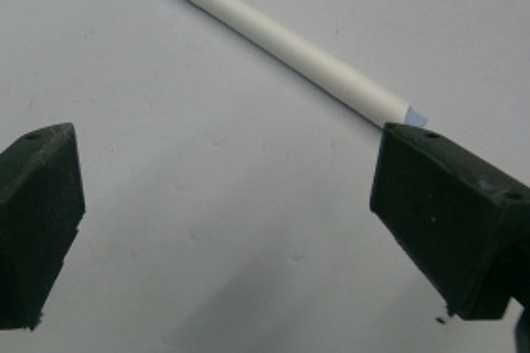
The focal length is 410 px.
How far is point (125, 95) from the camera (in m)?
0.183
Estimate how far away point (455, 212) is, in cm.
7.9
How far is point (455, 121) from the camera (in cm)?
15.5
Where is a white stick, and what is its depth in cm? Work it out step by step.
Pixel: (366, 97)
Endpoints: (284, 61), (301, 36)
Span in pixels = sqrt((301 - 284)**2 + (61 - 36)**2) = 30 px
Actual span ~ 1.2 cm
Distance from the camera = focal length * actual span / span in pixels = 410 * 1.2 / 30 = 16.4 cm
